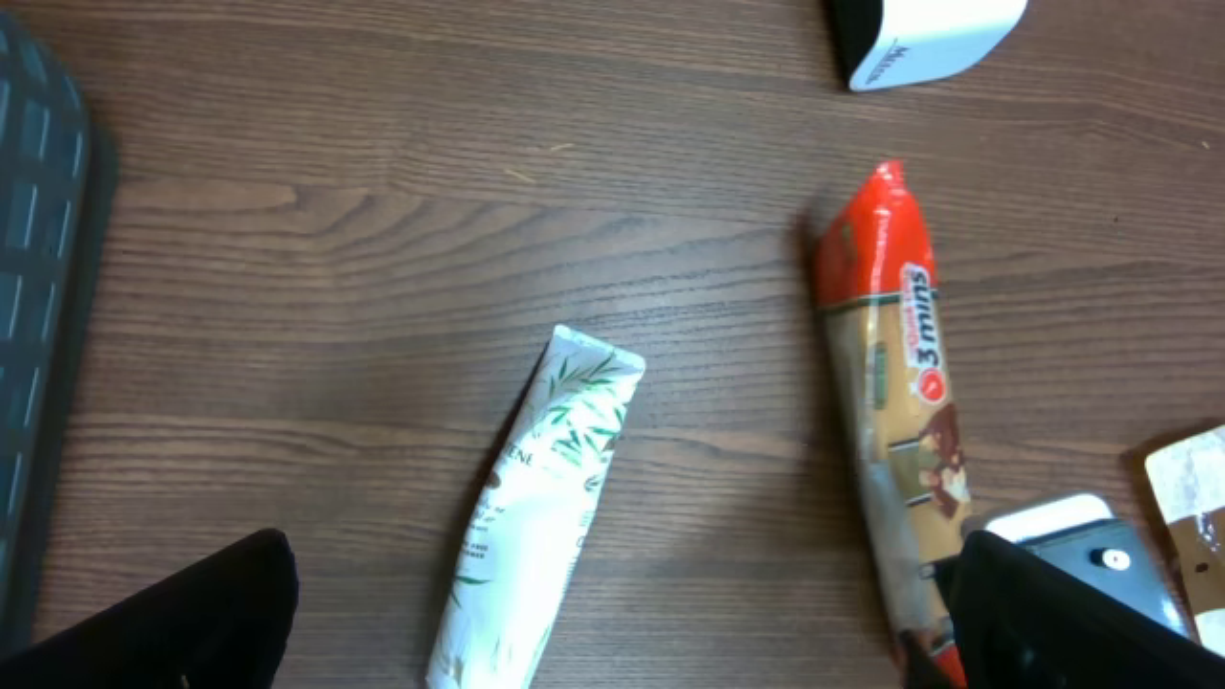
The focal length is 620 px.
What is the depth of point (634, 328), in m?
0.348
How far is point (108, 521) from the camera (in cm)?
30.2
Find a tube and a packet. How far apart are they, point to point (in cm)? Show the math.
Tube: pixel (533, 515), depth ≈ 29.2 cm
Packet: pixel (873, 247), depth ≈ 30.1 cm
Offset in the image plane ≈ 20.8 cm
Depth offset = 30.1 − 29.2 = 0.9 cm
Distance = √(offset in the image plane² + depth offset²) = √(20.8² + 0.9²) = 20.8 cm
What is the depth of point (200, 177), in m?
0.317
